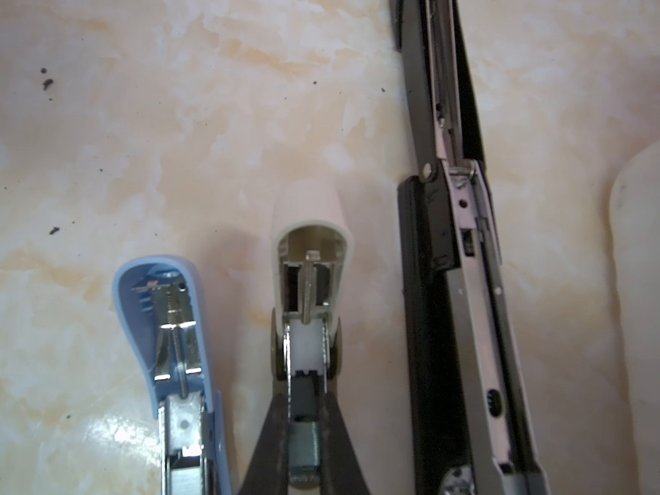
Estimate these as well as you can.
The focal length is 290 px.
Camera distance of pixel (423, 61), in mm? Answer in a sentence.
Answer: Relative to the camera, pixel (423, 61) sits at a depth of 140 millimeters.
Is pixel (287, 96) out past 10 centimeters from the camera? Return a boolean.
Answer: True
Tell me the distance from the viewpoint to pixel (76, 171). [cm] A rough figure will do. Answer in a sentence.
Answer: The distance from the camera to pixel (76, 171) is 13 centimeters.
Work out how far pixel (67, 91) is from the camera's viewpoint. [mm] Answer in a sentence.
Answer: Pixel (67, 91) sits 138 millimeters from the camera.
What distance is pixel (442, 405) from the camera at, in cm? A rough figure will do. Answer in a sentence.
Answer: Relative to the camera, pixel (442, 405) sits at a depth of 12 centimeters.
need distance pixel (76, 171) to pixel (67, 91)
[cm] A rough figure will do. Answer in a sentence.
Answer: The segment joining pixel (76, 171) and pixel (67, 91) has a length of 5 centimeters.
